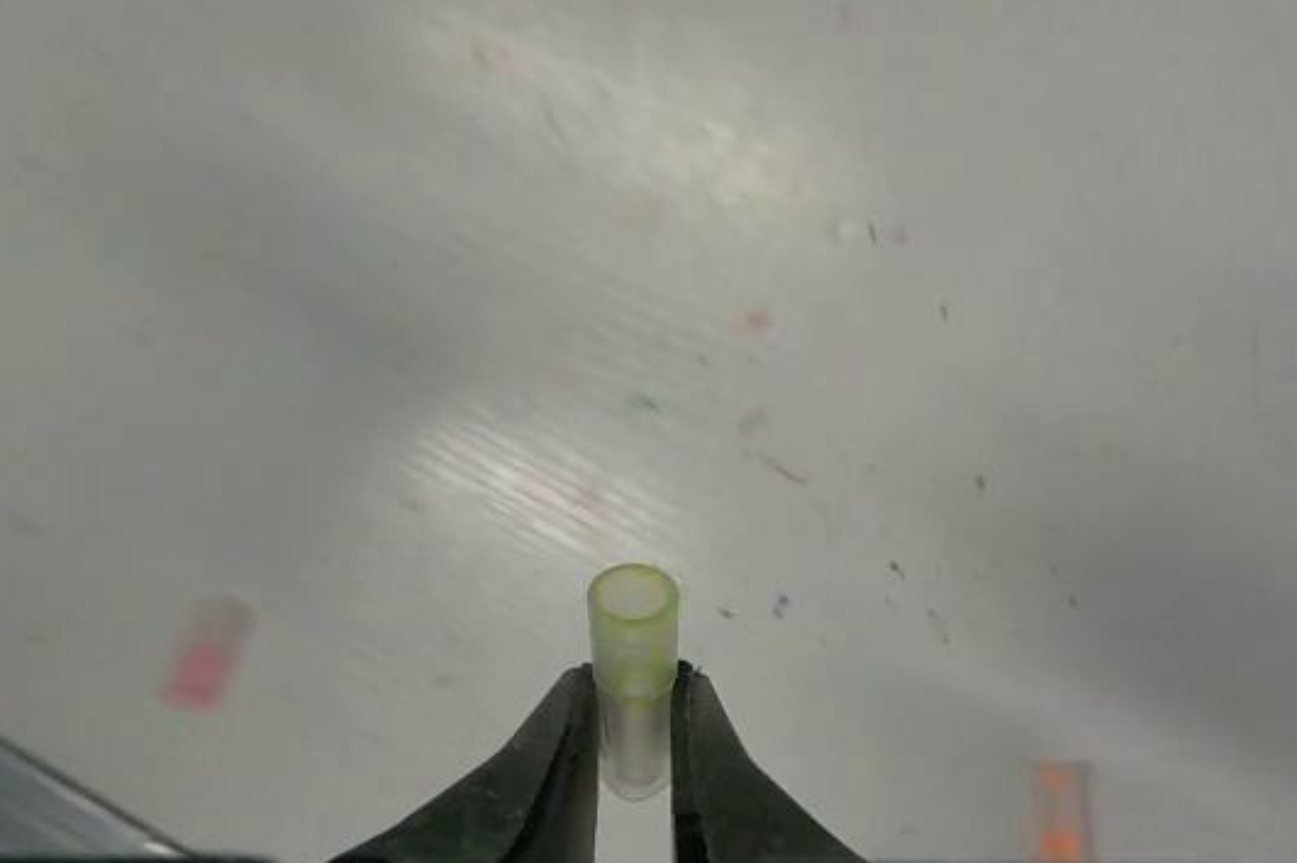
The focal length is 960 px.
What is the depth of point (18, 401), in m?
0.348
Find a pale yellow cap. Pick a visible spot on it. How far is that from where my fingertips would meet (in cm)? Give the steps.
Where the fingertips would meet: at (636, 694), depth ≈ 14.9 cm
Pale yellow cap: at (635, 657), depth ≈ 13.7 cm
Ahead = object depth - fingertip depth = 13.7 - 14.9 = -1.2 cm
Right of the fingertips ≈ 0.0 cm
Down from the fingertips ≈ -0.7 cm
Straight-line distance = √(ahead² + right² + down²) = √((-1.2)² + 0.0² + (-0.7)²) = 1.4 cm
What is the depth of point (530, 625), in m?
0.308
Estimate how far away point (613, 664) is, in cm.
13.8
